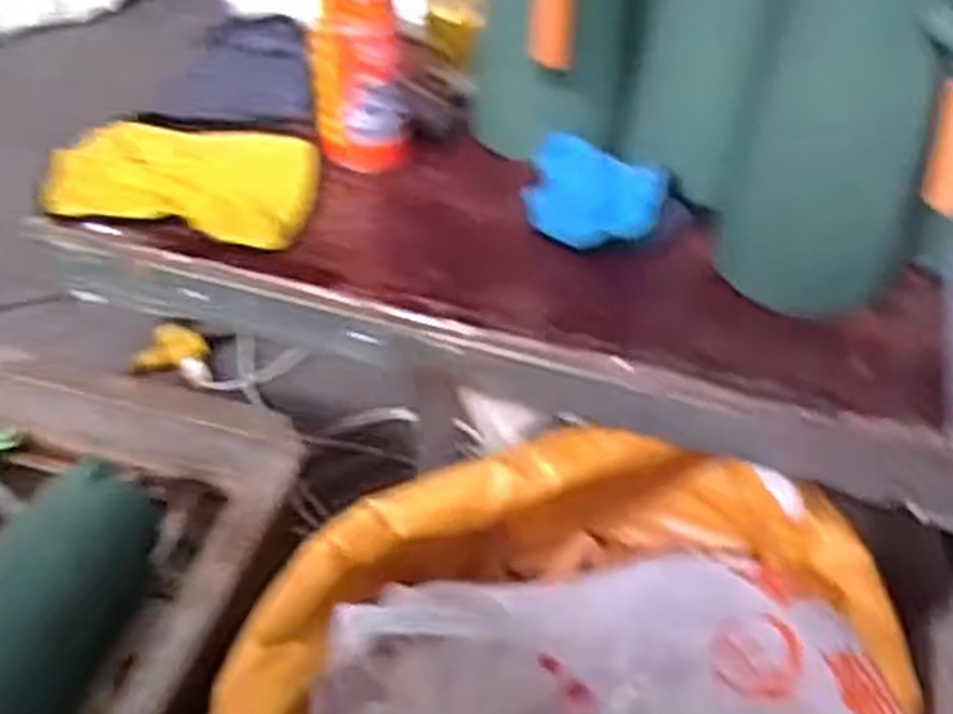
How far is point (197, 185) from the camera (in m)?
0.826
